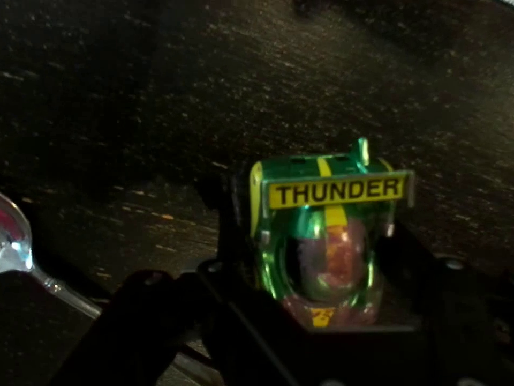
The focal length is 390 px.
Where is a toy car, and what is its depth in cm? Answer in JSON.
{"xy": [323, 197], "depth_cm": 13.1}
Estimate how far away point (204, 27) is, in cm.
17.5
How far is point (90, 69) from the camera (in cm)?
17.1
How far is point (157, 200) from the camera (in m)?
0.19
